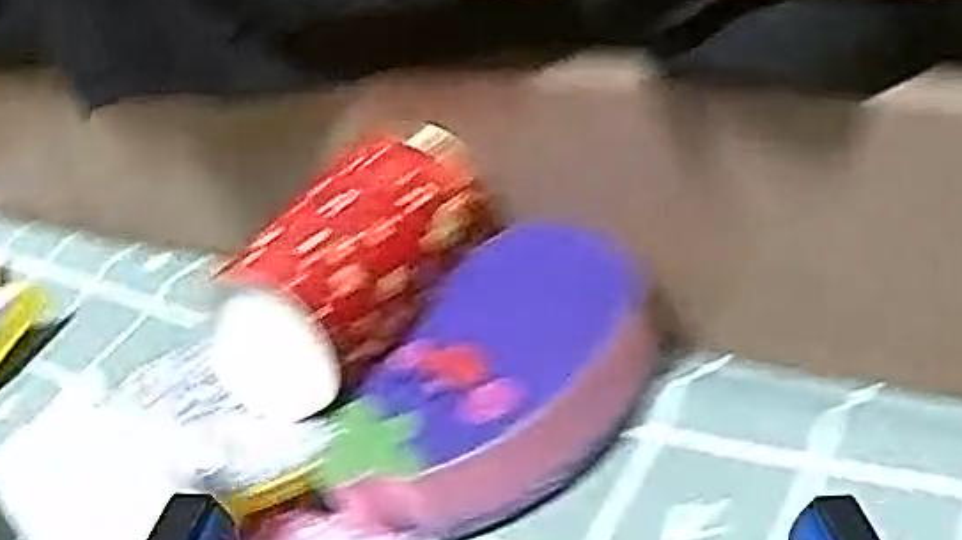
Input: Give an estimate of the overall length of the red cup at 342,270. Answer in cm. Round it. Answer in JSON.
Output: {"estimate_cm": 10}
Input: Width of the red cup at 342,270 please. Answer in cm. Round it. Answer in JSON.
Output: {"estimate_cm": 5}
